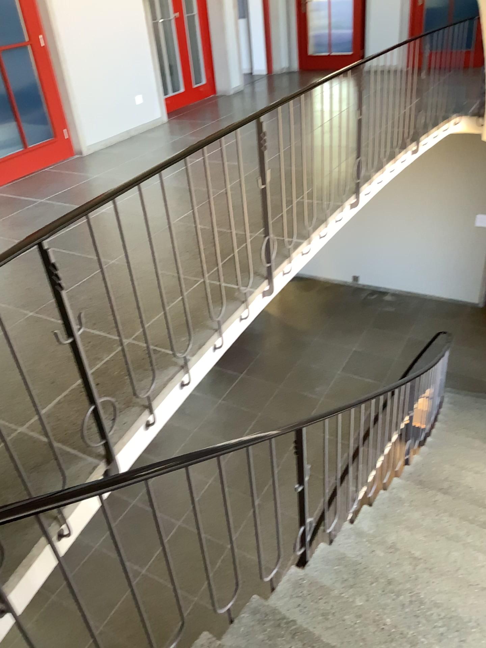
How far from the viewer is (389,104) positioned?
4109 mm

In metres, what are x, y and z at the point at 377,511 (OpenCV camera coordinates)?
(0.83, 1.20, 3.33)

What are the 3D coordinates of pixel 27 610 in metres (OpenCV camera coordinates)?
(-0.70, 0.96, 1.77)

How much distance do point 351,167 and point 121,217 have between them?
173cm

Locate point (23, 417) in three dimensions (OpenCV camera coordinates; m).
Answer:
(-0.89, 0.41, 2.20)

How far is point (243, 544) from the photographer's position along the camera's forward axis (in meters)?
2.08

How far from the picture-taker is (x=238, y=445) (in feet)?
6.32

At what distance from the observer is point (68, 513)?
6.45 ft

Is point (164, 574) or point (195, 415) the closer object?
point (164, 574)

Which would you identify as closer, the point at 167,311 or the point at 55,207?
the point at 167,311

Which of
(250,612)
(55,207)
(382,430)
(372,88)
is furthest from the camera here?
(55,207)

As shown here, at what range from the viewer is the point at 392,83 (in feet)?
13.3

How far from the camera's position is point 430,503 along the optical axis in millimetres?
3596

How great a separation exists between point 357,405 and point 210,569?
4.01ft

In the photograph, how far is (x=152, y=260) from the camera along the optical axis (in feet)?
8.41

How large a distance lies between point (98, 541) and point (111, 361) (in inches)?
35.0

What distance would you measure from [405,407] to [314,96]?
7.29ft

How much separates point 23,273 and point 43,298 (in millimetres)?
400

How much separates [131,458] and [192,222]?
1177 millimetres

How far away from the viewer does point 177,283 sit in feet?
8.49

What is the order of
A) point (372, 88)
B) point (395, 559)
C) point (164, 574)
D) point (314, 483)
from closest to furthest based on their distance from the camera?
point (164, 574) < point (314, 483) < point (395, 559) < point (372, 88)

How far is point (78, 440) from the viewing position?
216 cm

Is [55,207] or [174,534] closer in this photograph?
[174,534]
